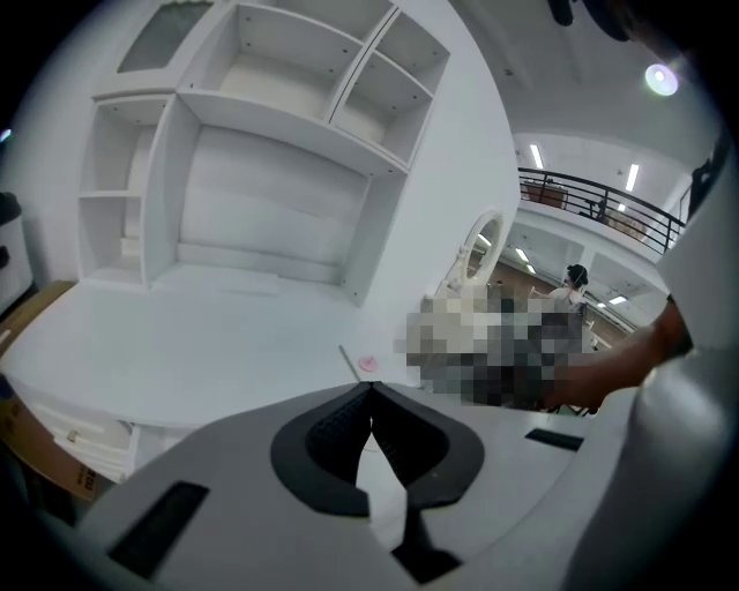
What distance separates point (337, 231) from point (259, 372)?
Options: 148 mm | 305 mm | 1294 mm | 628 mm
628 mm

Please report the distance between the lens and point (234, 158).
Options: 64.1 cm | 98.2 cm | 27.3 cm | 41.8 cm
41.8 cm

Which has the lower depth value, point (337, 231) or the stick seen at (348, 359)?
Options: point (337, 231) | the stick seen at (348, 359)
the stick seen at (348, 359)

